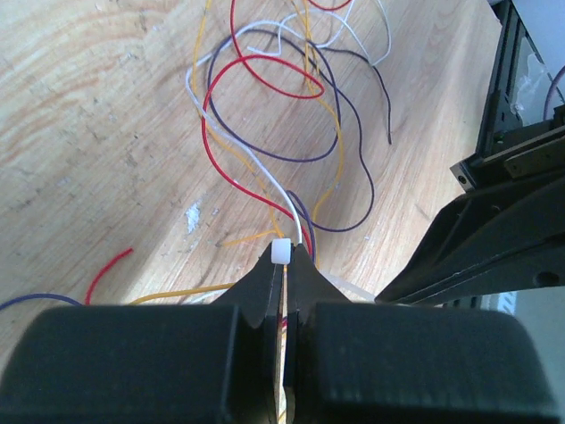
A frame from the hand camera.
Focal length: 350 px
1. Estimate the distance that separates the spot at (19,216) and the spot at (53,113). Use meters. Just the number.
0.051
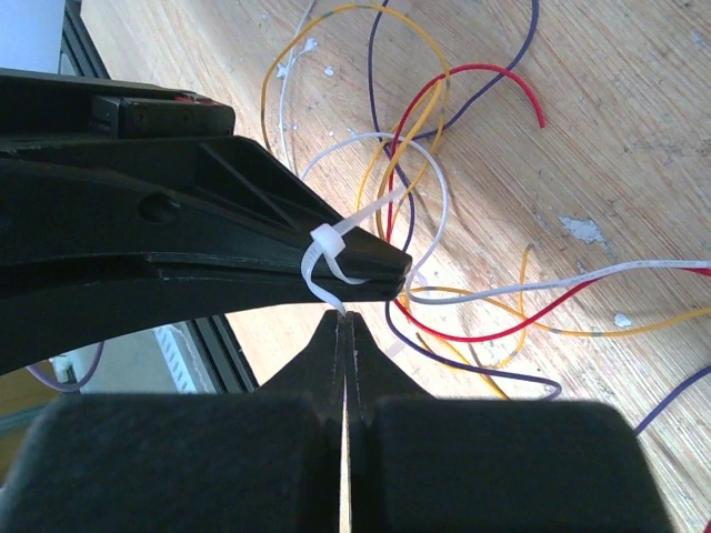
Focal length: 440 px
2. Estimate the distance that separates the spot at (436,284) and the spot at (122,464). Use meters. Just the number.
0.188
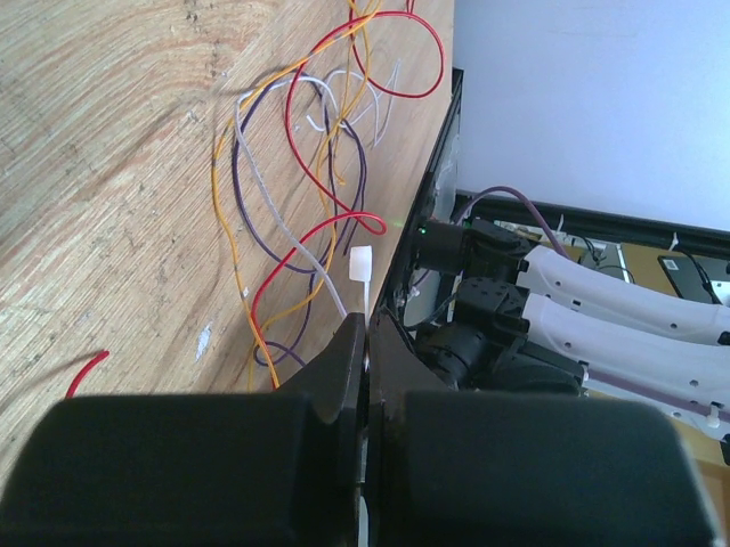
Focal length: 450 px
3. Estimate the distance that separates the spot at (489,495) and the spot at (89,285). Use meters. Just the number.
0.143
